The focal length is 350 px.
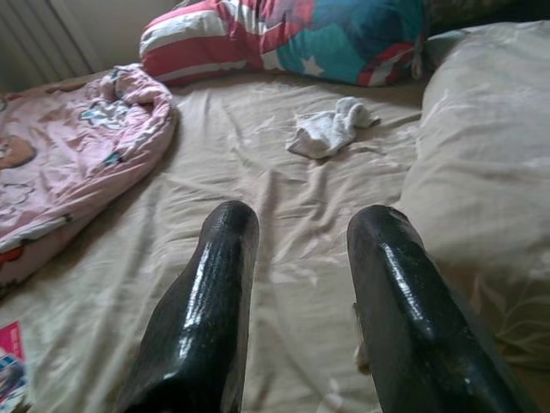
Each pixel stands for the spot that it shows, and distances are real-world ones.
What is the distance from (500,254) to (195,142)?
634 millimetres

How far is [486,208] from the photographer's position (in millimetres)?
313

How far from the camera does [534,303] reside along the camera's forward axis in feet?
0.878

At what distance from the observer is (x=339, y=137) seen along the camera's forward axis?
0.640 metres

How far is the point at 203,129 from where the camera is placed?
31.55 inches

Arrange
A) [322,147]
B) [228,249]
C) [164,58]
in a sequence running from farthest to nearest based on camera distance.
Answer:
[164,58]
[322,147]
[228,249]

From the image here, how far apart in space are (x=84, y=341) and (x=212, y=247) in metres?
0.445

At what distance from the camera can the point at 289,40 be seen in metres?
0.803

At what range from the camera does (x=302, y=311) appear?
39.4 cm

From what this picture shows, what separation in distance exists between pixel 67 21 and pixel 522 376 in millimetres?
1623

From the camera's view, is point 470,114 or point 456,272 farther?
point 470,114

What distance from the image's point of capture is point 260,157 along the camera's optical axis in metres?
0.669

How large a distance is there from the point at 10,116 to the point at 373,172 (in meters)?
1.123

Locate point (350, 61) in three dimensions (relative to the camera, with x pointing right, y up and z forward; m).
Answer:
(0.154, 0.303, 0.722)

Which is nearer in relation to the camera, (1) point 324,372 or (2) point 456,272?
(2) point 456,272

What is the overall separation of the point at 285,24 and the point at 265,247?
1.882ft

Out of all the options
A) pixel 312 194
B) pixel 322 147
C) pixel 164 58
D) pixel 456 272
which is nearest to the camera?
pixel 456 272

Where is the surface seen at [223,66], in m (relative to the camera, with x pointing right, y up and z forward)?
(-0.150, 0.394, 0.975)

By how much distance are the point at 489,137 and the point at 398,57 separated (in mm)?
366

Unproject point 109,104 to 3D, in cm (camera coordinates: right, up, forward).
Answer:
(-48.0, 29.4, 99.5)

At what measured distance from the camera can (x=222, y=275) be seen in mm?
65

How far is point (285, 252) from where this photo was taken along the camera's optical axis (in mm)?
470

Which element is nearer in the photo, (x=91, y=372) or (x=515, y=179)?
(x=515, y=179)
